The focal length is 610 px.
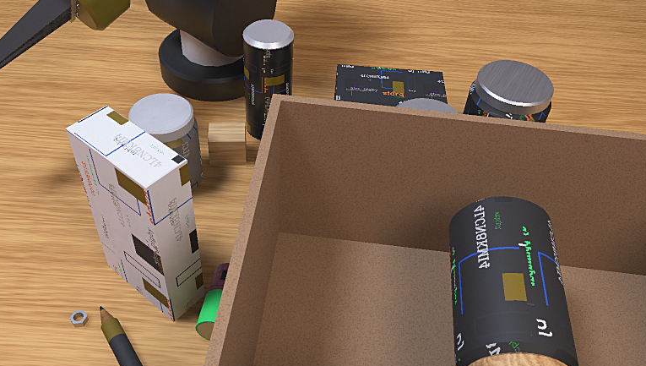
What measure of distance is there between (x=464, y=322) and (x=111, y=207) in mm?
282

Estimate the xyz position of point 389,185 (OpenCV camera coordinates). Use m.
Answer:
(0.060, 0.002, 0.550)

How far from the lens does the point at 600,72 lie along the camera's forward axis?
84.9 centimetres

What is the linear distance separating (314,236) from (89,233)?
0.732 ft

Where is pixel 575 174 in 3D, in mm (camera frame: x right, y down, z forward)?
(213, -7, 519)

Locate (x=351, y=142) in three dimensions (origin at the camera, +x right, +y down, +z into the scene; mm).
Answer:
(24, -34, 517)

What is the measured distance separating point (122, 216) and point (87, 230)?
0.149 metres

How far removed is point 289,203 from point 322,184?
0.042 m

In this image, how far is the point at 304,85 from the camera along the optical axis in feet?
2.583

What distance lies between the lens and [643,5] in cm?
98.9

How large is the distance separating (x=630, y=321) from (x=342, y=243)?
10.75 inches

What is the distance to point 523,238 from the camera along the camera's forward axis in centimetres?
45.3

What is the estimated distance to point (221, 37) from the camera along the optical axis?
0.686m

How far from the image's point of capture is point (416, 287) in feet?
1.890

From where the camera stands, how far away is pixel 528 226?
462 millimetres

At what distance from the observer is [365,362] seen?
0.520 meters

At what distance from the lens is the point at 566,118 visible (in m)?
0.773

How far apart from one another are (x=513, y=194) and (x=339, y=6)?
500mm
